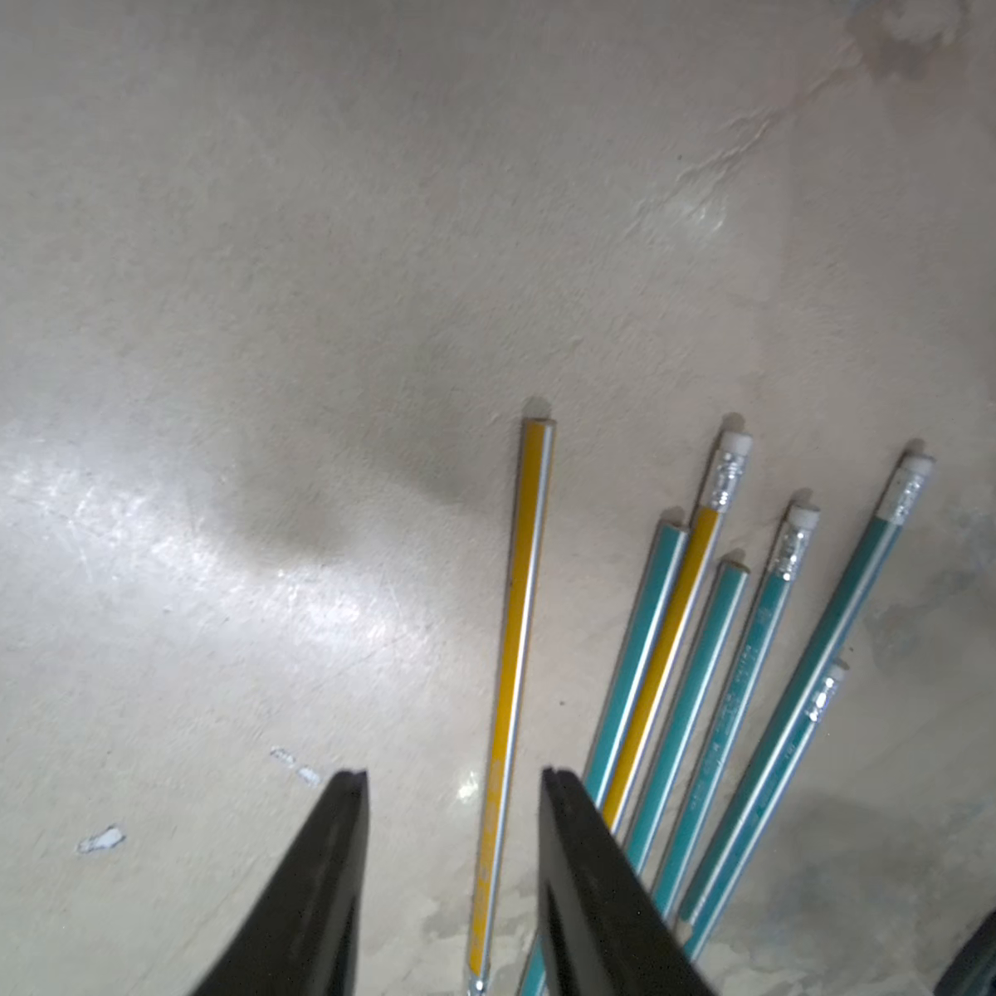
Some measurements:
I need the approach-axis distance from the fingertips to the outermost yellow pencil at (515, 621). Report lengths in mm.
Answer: 50 mm.
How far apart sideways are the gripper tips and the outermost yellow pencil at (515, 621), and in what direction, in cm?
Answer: Right by 1.3 cm.
